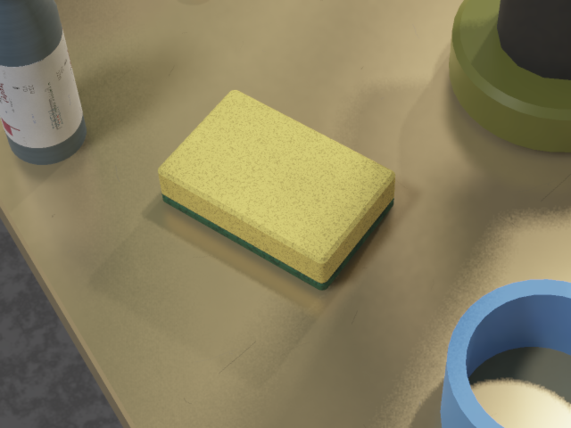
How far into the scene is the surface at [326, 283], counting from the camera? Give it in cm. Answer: ~68.1 centimeters
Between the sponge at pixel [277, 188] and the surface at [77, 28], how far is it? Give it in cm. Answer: ~18.8 centimeters
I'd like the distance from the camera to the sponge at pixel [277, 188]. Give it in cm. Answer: ~69.0 centimeters
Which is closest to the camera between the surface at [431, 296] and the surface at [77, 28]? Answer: The surface at [431, 296]
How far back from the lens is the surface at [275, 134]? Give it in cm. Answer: ~71.0 centimeters
